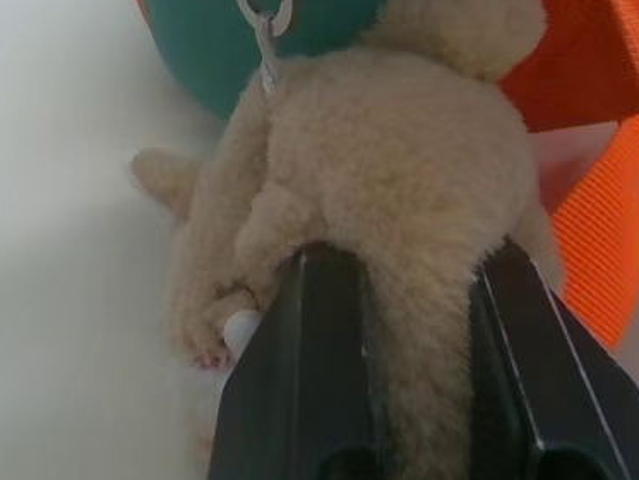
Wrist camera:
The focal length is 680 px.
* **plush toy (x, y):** (364, 179)
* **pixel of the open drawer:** Open drawer not visible.
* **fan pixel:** Can't see any fan.
